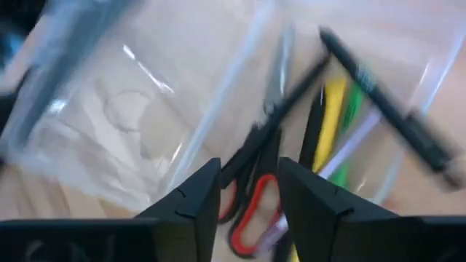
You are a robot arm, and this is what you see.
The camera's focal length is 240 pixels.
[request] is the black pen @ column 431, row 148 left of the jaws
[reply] nope
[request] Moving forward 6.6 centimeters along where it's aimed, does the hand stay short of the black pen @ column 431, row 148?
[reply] nope
